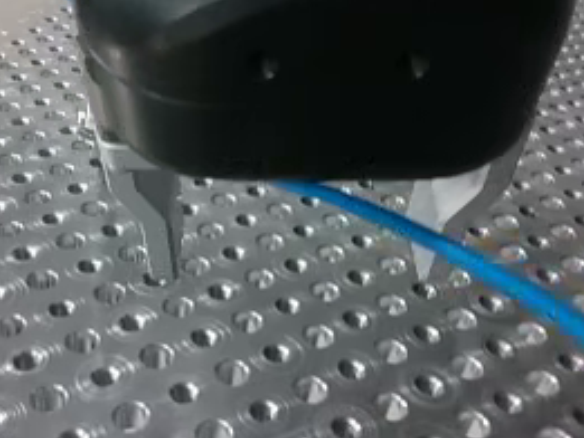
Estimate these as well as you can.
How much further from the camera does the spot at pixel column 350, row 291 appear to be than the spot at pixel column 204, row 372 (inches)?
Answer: 1.4 inches
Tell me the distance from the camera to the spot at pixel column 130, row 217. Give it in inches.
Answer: 8.8 inches
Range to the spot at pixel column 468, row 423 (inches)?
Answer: 6.7 inches
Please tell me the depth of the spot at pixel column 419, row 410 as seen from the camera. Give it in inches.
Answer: 6.7 inches
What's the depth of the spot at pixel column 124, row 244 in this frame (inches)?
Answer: 8.3 inches
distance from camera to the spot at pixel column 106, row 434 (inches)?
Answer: 5.9 inches
